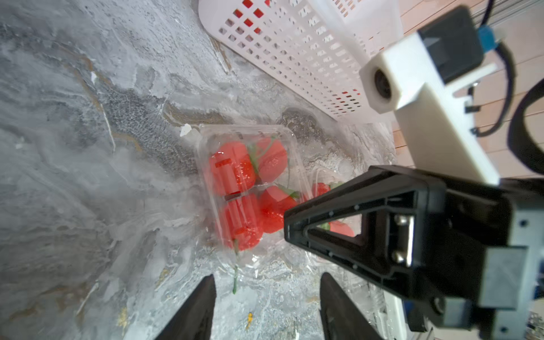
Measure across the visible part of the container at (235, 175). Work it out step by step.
Real span ≈ 13.2 cm
Opposite edges: (242, 126), (272, 258)
Span in pixels = sqrt((272 - 242)^2 + (258 - 126)^2) = 135 px
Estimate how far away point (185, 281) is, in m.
0.140
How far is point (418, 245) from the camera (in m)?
0.100
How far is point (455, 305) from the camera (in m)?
0.087
